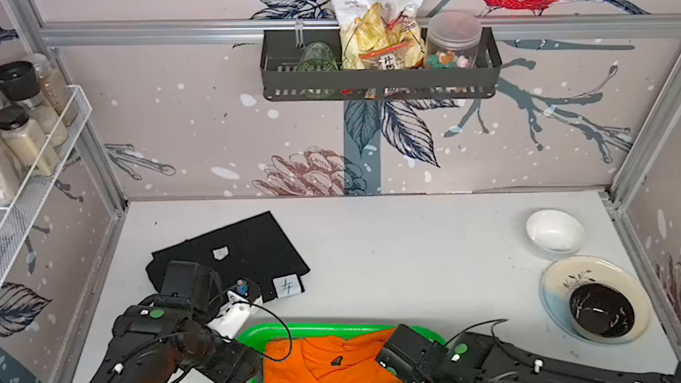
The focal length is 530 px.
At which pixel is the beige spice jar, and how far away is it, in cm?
(32, 149), 78.4 cm
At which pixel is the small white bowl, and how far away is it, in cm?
(551, 231), 112.7 cm
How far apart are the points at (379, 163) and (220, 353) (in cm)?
65.3
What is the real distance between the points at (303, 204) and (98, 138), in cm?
46.8
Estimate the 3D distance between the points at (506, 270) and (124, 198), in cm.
89.6
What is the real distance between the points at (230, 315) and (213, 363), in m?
0.072
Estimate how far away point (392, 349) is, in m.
0.676
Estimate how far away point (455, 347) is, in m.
0.631
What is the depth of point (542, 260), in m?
1.095
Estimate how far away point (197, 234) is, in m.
1.160
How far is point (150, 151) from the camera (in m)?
1.188
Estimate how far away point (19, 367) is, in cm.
92.0
